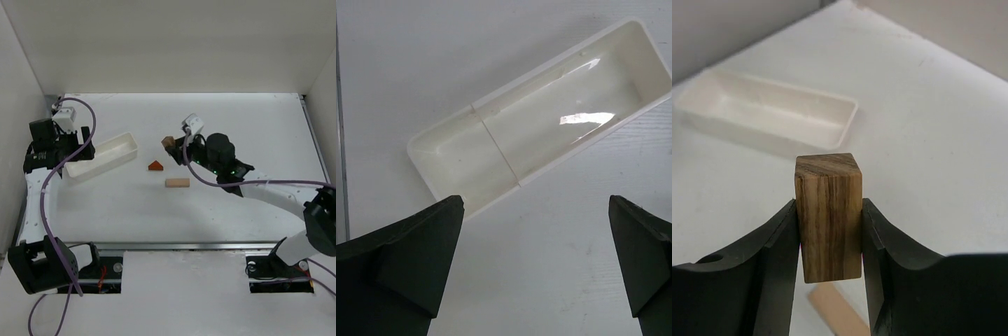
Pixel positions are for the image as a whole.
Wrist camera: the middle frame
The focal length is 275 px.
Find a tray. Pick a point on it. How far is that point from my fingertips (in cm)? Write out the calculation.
Where the fingertips would meet: at (533, 201), depth ≈ 14.9 cm
Tray: at (647, 38), depth ≈ 28.9 cm
Ahead = object depth − fingertip depth = 28.9 − 14.9 = 14.0 cm
Right of the fingertips ≈ 11.6 cm
Down from the fingertips ≈ -15.8 cm
Straight-line distance = √(ahead² + right² + down²) = √(14.0² + 11.6² + (-15.8)²) = 24.1 cm
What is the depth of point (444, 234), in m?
0.125
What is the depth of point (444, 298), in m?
0.327
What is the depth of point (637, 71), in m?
0.330
